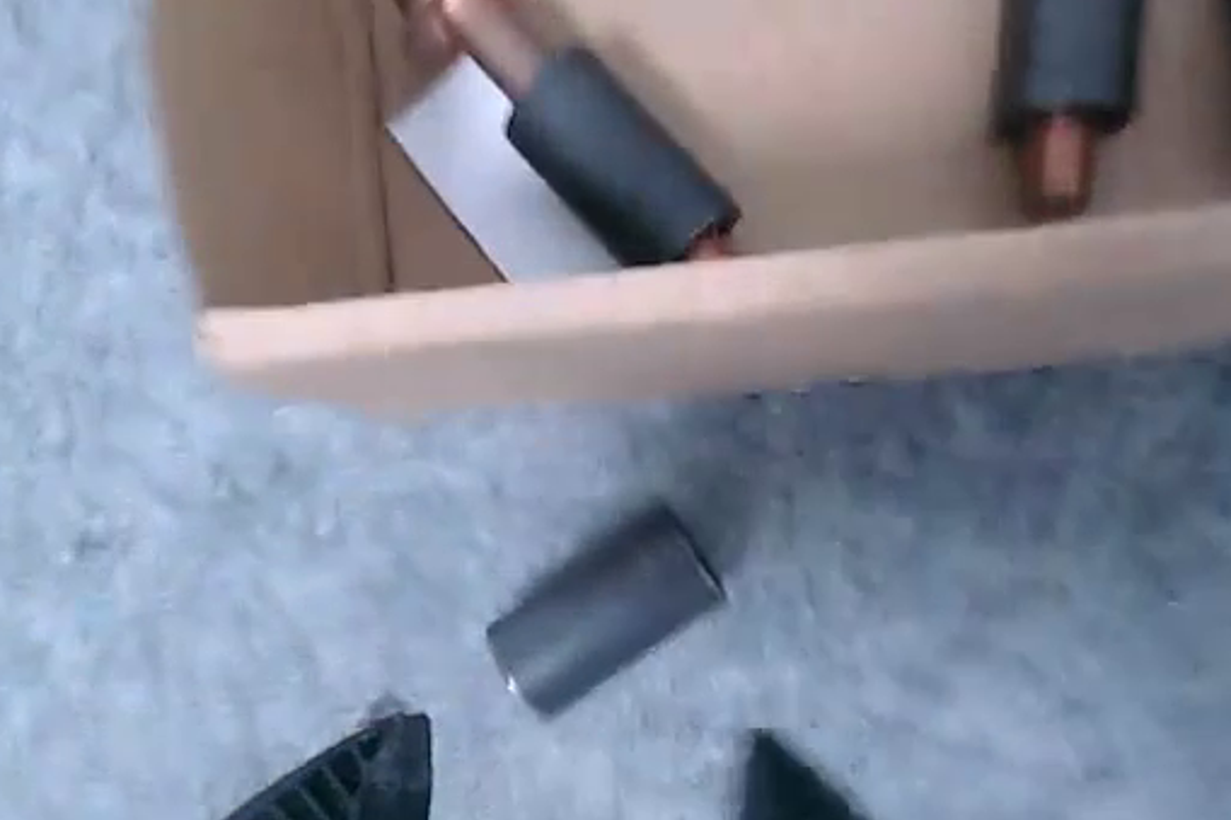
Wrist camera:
<question>between the loose dark sleeve @ (603, 610) and the cardboard box @ (743, 320) which is further from camera</question>
<answer>The loose dark sleeve</answer>
<question>How wide does the hand have to open to take the loose dark sleeve @ (603, 610)? In centimeters, please.</question>
<answer>1.8 cm</answer>
<question>How far does the loose dark sleeve @ (603, 610) sit from the cardboard box @ (743, 320)? In centimeters, please.</question>
<answer>6.1 cm</answer>
